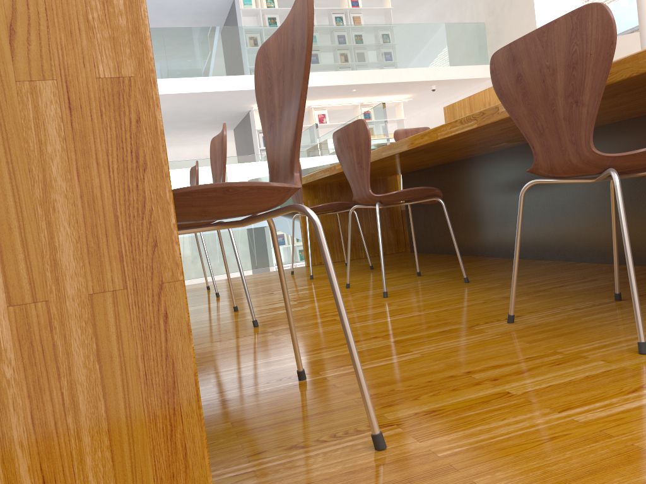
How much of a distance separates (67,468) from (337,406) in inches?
26.7

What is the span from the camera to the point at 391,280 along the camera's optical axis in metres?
2.59

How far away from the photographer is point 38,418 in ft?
1.20

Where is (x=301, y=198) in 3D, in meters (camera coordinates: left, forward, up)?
(0.12, 3.15, 0.24)

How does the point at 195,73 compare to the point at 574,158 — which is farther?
the point at 195,73

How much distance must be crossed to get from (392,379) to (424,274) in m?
1.59

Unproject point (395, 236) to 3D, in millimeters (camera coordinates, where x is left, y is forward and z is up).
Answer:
(-529, 4060, 39)

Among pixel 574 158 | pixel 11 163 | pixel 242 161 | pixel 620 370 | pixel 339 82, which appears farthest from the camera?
pixel 339 82

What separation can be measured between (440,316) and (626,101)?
82 centimetres

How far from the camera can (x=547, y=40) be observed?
1.20 m

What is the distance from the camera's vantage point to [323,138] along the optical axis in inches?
216

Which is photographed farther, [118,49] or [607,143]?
[607,143]

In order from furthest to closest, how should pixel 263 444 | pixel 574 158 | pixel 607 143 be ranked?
pixel 607 143 > pixel 574 158 > pixel 263 444

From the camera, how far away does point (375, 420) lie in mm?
804

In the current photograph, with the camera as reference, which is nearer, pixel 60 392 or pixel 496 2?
pixel 60 392

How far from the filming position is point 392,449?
0.80m

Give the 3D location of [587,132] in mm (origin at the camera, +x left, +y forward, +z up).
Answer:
(-558, 1183, 233)

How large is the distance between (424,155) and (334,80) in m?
6.58

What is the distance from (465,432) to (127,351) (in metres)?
0.60

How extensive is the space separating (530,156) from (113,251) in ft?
8.36

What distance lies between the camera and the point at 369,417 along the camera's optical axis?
2.64 ft

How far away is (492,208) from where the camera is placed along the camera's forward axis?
2967 mm

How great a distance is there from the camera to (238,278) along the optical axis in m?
3.65
